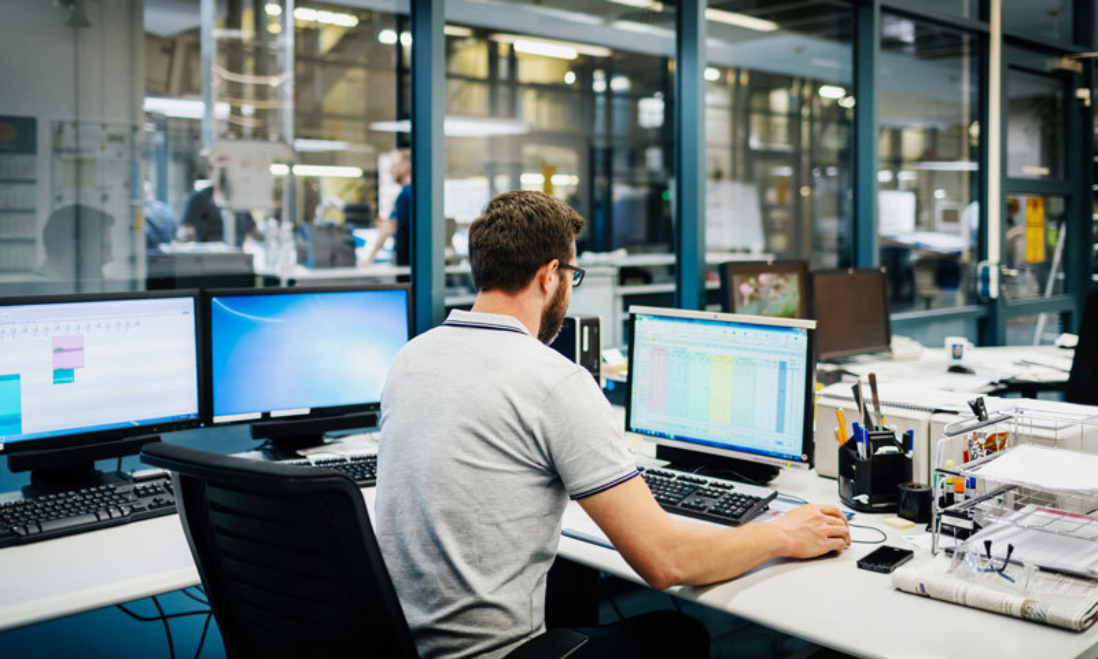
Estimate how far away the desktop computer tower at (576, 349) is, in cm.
285.4
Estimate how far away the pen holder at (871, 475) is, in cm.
198.9
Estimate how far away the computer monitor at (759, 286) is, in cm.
347.1
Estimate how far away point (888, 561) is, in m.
1.67
